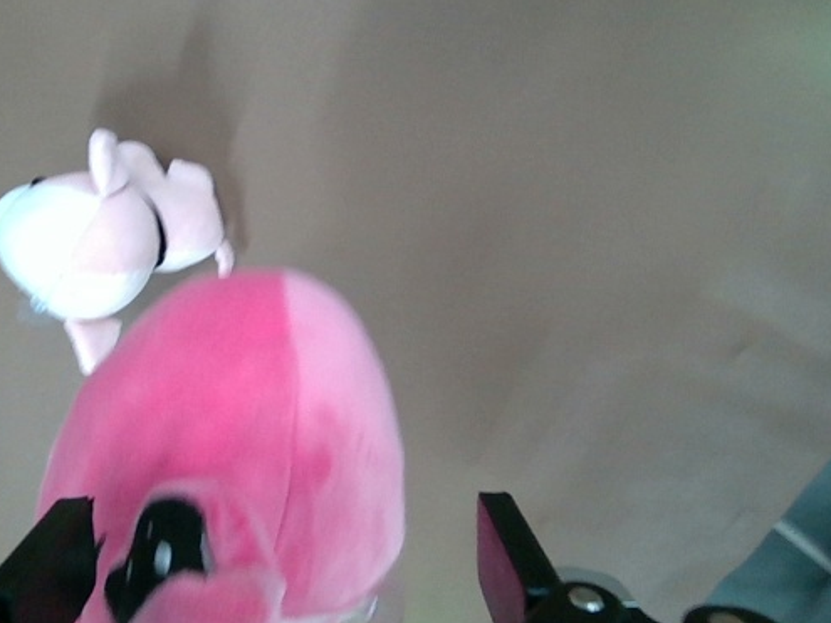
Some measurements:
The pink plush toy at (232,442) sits 0.03 m from the gripper's fingertips.
